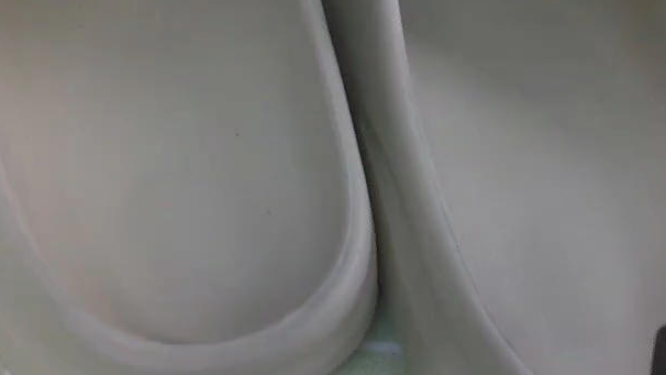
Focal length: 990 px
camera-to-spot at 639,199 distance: 24.3 cm.
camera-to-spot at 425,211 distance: 21.8 cm.
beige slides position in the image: 332,79
